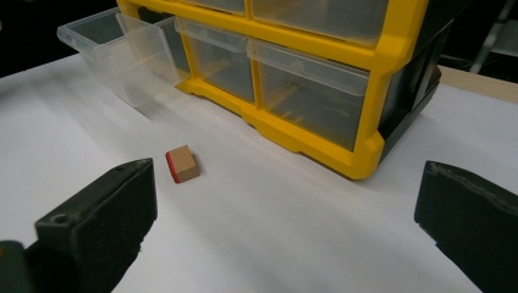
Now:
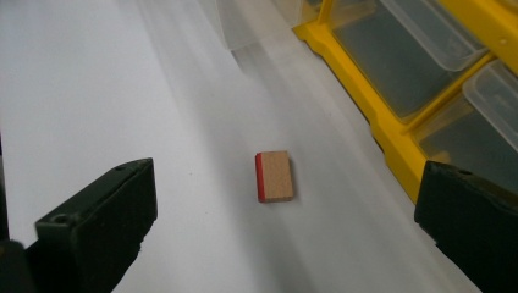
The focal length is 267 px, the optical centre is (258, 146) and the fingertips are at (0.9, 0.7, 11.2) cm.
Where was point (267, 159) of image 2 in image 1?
[173, 153]
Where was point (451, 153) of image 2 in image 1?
[293, 110]
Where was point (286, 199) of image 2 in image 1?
[195, 174]
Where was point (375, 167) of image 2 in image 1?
[256, 140]
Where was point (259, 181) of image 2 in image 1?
[171, 168]
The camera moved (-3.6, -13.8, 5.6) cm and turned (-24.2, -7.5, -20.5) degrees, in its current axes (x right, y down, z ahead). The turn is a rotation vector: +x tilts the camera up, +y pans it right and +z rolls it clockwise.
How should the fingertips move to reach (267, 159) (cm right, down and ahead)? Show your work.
In image 1: (173, 153)
Lens distortion: small
Without the rotation = (173, 153) rotated by (24.2, 7.5, 20.5) degrees = (227, 11)
Shift in y = 11 - 159 = -148 px
Pixels from centre = 11 - 146 = -135 px
Depth = (focal length * move down - pixels from centre * move ahead) / shift = (267 * (-13.8) - (-135) * 5.6) / (-148) = (-3684.6 - (-756)) / (-148) = -2928.6 / (-148) = 19.8 cm
Right of the camera = (x - centre x) * depth / focal length = (267 - 258) * 19.8 / 267 = 0.7 cm
Down from the camera = (y - centre y) * depth / focal length = (159 - 146) * 19.8 / 267 = 1.0 cm
From the fingertips = (right, down, depth) - fingertips = (0.7, 1.0, 19.8) - (0.9, 0.7, 11.2) = (-0.2, 0.3, 8.6) cm
Between the fingers? no
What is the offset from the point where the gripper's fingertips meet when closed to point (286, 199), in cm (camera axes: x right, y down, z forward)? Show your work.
In image 1: (195, 174)
Lens distortion: small
Without the rotation = (195, 174) rotated by (24.2, 7.5, 20.5) degrees = (243, 42)
Shift in y = 42 - 199 = -157 px
Pixels from centre = 42 - 146 = -104 px
Depth = (focal length * move down - pixels from centre * move ahead) / shift = (267 * (-13.8) - (-104) * 5.6) / (-157) = (-3684.6 - (-582.4)) / (-157) = -3102.2 / (-157) = 19.8 cm
Right of the camera = (x - centre x) * depth / focal length = (286 - 258) * 19.8 / 267 = 2.1 cm
Down from the camera = (y - centre y) * depth / focal length = (199 - 146) * 19.8 / 267 = 3.9 cm
From the fingertips = (right, down, depth) - fingertips = (2.1, 3.9, 19.8) - (0.9, 0.7, 11.2) = (1.2, 3.2, 8.6) cm
Between the fingers? no
